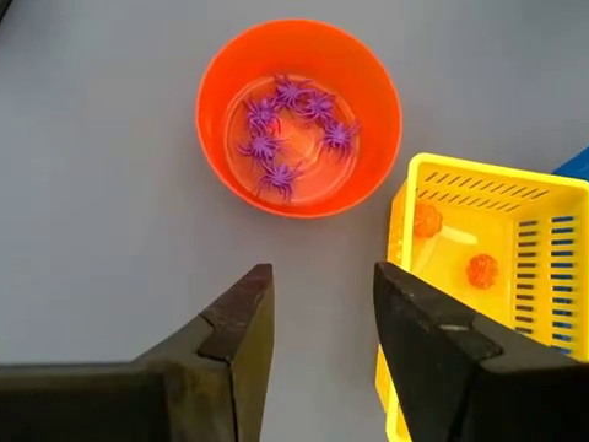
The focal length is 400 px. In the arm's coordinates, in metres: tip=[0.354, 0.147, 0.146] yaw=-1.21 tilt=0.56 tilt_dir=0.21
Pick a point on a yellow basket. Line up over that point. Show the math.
Yellow basket: at (519, 214)
Where the gripper would land: (277, 296)
Gap right in the picture ~ 0.162 m
Gap up in the picture ~ 0.054 m
Picture right, in the arm's axes = (cos(yaw), sin(yaw)) = (cos(-1.21), sin(-1.21)) = (0.353, -0.936)
Picture up, in the arm's axes = (-sin(yaw), cos(yaw)) = (0.936, 0.353)
Move = gap right * picture right + gap up * picture up = 0.162 * (0.353, -0.936) + 0.054 * (0.936, 0.353) = (0.108, -0.133) m
Target = tip + move = (0.354, 0.147) + (0.108, -0.133) = (0.462, 0.014) m
Distance to move = sqrt(0.108**2 + (-0.133)**2) = 0.171 m
Lined up already (within 0.02 m)? 0.171 >= 0.02, so no
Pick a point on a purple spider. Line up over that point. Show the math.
Purple spider: at (290, 91)
Where the gripper would land: (277, 296)
Gap right in the picture ~ 0.006 m
Gap up in the picture ~ 0.133 m
Picture right, in the arm's axes = (cos(yaw), sin(yaw)) = (cos(-1.21), sin(-1.21)) = (0.353, -0.936)
Picture up, in the arm's axes = (-sin(yaw), cos(yaw)) = (0.936, 0.353)
Move = gap right * picture right + gap up * picture up = 0.006 * (0.353, -0.936) + 0.133 * (0.936, 0.353) = (0.127, 0.041) m
Target = tip + move = (0.354, 0.147) + (0.127, 0.041) = (0.481, 0.188) m
Distance to move = sqrt(0.127**2 + 0.041**2) = 0.133 m
Lined up already (within 0.02 m)? 0.133 >= 0.02, so no
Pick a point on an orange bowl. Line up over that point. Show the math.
Orange bowl: at (295, 48)
Where the gripper would land: (277, 296)
Gap right in the picture ~ 0.007 m
Gap up in the picture ~ 0.152 m
Picture right, in the arm's axes = (cos(yaw), sin(yaw)) = (cos(-1.21), sin(-1.21)) = (0.353, -0.936)
Picture up, in the arm's axes = (-sin(yaw), cos(yaw)) = (0.936, 0.353)
Move = gap right * picture right + gap up * picture up = 0.007 * (0.353, -0.936) + 0.152 * (0.936, 0.353) = (0.145, 0.047) m
Target = tip + move = (0.354, 0.147) + (0.145, 0.047) = (0.499, 0.194) m
Distance to move = sqrt(0.145**2 + 0.047**2) = 0.152 m
Lined up already (within 0.02 m)? 0.152 >= 0.02, so no
